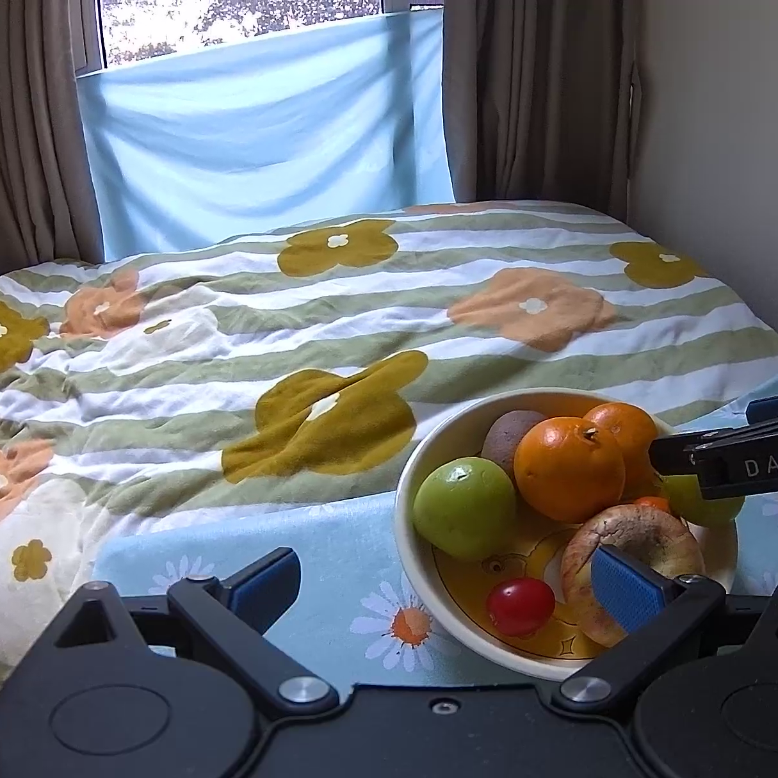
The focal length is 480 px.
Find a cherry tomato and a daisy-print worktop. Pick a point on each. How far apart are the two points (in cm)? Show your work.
Cherry tomato: pixel (521, 606), depth ≈ 22.0 cm
Daisy-print worktop: pixel (349, 533), depth ≈ 28.3 cm
Gap in the image plane ≈ 9.8 cm
Depth gap = 28.3 - 22.0 = 6.3 cm
Distance = √(gap in the image plane² + depth gap²) = √(9.8² + 6.3²) = 11.7 cm
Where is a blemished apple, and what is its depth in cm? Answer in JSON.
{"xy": [635, 538], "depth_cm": 20.0}
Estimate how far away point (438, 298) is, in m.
0.813
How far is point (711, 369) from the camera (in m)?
0.644
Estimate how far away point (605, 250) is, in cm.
96.6
